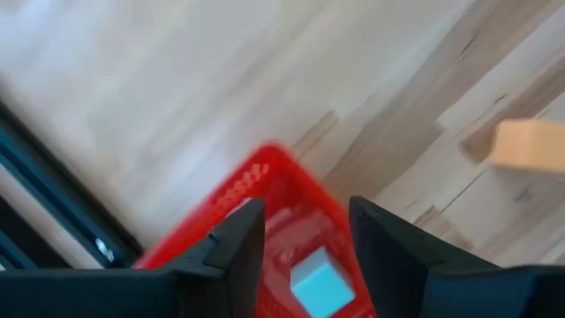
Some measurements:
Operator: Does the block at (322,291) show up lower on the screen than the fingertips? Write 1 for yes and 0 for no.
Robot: 1
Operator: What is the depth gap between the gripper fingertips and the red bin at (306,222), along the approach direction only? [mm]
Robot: 83 mm
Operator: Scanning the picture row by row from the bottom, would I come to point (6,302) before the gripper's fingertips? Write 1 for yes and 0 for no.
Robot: 1
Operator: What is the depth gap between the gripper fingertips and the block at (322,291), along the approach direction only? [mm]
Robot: 45 mm
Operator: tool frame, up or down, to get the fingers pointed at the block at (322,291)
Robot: down
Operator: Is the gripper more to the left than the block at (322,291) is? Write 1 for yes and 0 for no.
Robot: 1
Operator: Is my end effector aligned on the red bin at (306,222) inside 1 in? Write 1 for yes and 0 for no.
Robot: 0
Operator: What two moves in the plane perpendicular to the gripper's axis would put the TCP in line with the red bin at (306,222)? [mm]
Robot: right by 6 mm, down by 56 mm
